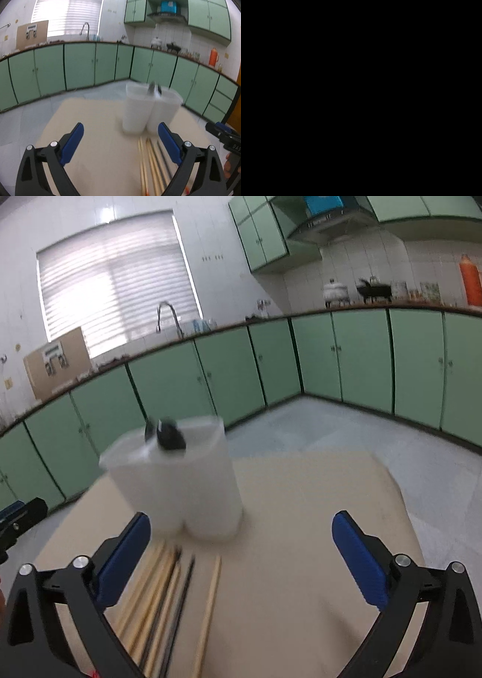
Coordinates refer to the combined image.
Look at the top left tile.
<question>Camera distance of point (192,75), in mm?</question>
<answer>1158 millimetres</answer>
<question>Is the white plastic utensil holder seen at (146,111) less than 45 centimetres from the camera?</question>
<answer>Yes</answer>
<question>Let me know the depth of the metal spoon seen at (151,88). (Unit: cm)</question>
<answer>25.9 centimetres</answer>
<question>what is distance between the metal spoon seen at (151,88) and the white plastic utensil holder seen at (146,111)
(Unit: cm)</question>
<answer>7.1 centimetres</answer>
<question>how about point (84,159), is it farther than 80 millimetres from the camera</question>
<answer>Yes</answer>
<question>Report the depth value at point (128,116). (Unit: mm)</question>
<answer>243 millimetres</answer>
